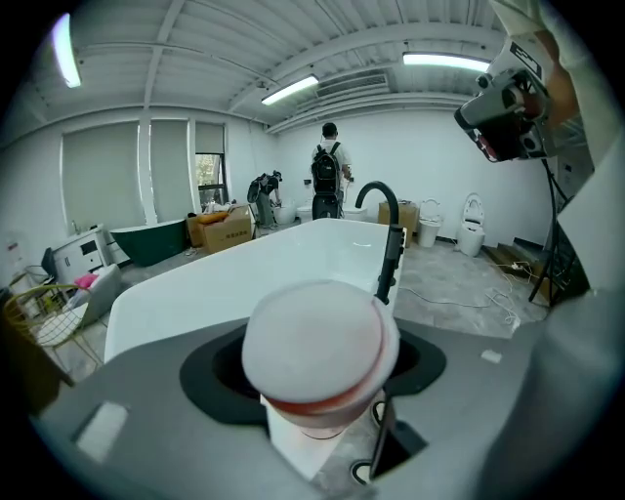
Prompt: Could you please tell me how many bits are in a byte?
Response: Eight bits

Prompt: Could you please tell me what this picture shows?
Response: It shows a wide fisheye view of a white room with bathtubs, toilets and cardboard boxes, with a pale round object close to the camera.

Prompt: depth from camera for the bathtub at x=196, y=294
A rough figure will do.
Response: Roughly 0.5 meters.

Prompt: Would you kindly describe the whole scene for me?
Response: A large white bathtub with a tall curved black faucet sits in the middle of a bright room with a grey floor and ceiling lights. Behind it, a person wearing a black backpack stands facing away, with toilets and cardboard boxes nearby. A dark green tub and a wire-framed chair are on the left, and a camera-like device and a tripod are on the right.

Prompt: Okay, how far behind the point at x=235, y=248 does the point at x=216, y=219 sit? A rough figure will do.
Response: by 1.2 meters

